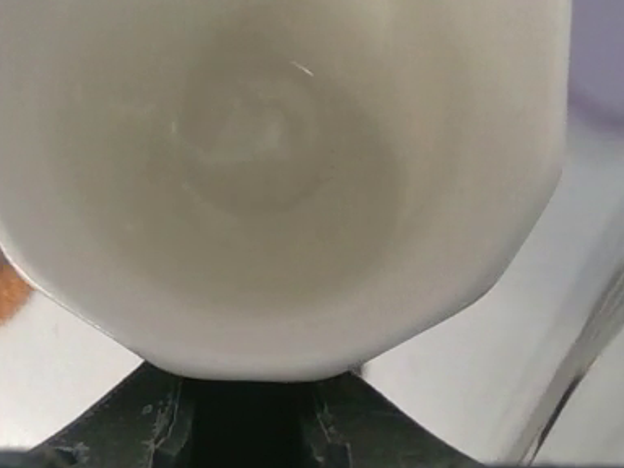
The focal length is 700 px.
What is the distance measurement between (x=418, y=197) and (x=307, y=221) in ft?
0.083

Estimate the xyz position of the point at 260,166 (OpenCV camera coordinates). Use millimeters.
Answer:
(-10, -13, 137)

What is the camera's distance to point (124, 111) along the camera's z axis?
12.0 cm

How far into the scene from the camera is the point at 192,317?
9.7 centimetres

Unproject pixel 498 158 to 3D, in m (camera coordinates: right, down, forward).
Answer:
(0.025, -0.010, 0.097)

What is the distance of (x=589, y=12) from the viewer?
1.126ft

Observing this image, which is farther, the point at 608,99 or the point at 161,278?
the point at 608,99

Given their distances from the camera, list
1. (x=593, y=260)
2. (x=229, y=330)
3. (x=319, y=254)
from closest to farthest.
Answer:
(x=229, y=330) < (x=319, y=254) < (x=593, y=260)

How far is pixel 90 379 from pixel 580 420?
22.3 cm

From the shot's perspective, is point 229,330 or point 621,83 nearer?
point 229,330

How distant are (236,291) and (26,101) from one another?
4.2 cm

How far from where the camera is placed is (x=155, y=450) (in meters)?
0.074

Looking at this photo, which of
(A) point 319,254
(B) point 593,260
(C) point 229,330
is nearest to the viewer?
(C) point 229,330

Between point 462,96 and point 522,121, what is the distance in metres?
0.013

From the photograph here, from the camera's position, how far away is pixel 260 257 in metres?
0.123

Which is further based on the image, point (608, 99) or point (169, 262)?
point (608, 99)

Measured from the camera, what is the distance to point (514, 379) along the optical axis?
323 mm

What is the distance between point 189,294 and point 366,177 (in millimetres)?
40

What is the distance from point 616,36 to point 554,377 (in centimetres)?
16.3

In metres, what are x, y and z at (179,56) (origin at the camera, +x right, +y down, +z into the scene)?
(-0.024, -0.032, 0.125)

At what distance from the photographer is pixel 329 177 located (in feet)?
0.438

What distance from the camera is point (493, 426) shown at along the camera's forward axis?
32.0cm

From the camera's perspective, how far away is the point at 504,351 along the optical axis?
0.325 meters
